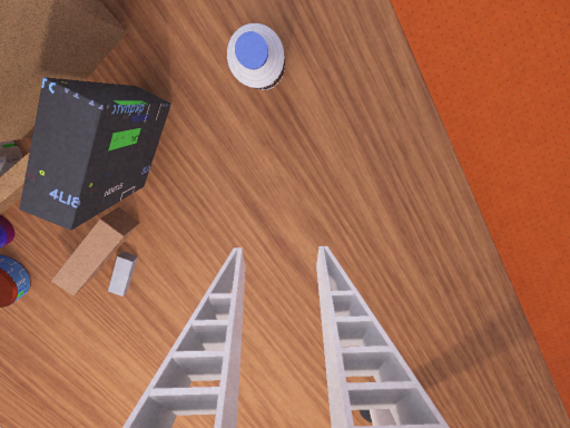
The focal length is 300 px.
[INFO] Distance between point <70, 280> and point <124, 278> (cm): 7
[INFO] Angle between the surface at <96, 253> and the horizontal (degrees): 0
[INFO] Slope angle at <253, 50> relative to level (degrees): 0
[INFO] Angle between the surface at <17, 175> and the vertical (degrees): 90
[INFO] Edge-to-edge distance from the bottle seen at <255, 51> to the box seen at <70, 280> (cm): 27
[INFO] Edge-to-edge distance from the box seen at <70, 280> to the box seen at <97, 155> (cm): 5
